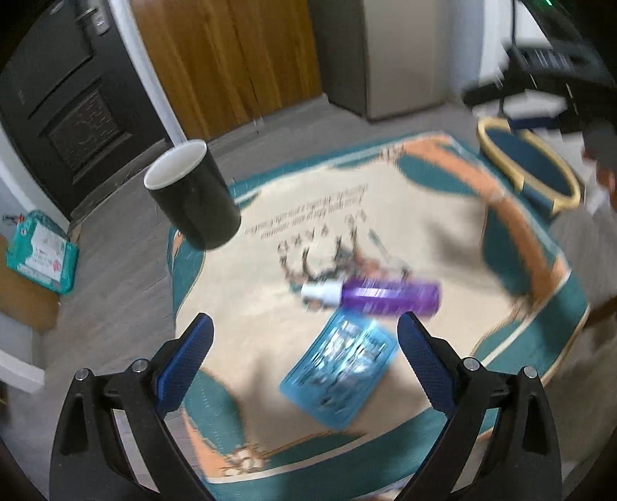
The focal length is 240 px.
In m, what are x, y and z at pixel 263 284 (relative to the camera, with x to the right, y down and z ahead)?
(-0.044, 0.033, 0.245)

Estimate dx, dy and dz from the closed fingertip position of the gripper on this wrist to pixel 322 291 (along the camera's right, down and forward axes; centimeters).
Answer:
(1.5, 0.1, 8.5)

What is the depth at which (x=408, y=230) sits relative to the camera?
25.7 centimetres

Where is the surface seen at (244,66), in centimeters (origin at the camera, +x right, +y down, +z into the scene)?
(-21.2, -64.4, 61.5)

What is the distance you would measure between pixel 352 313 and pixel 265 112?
0.869m

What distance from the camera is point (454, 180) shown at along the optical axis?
0.942 feet

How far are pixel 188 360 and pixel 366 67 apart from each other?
0.898 m

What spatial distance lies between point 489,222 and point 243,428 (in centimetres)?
36.3

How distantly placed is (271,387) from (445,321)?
0.173m

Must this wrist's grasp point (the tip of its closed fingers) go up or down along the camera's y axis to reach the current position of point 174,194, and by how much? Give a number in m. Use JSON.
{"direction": "up", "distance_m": 0.092}

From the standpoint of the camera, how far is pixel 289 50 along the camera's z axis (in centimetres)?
63.5

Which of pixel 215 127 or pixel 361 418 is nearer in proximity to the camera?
pixel 361 418

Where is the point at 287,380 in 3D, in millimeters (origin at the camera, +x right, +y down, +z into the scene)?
(-16, 111, 185)

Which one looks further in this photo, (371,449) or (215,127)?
(215,127)

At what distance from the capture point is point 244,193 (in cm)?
32.5

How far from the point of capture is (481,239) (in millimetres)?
231

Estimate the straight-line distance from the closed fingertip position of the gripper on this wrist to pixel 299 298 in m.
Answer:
0.101

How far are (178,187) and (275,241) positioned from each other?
0.416 ft

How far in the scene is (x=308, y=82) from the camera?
78.2cm

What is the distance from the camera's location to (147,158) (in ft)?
3.310

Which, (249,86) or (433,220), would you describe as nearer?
(433,220)

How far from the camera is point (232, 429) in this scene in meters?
0.164

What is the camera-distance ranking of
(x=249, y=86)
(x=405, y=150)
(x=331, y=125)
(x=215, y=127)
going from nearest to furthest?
(x=405, y=150) → (x=249, y=86) → (x=215, y=127) → (x=331, y=125)

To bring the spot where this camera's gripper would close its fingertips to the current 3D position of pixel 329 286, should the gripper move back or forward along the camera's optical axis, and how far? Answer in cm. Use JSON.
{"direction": "forward", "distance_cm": 8.3}

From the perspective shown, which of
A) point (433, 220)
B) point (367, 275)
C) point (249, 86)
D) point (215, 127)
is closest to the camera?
point (367, 275)

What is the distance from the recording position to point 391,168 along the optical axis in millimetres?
316

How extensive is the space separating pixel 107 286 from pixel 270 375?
750 millimetres
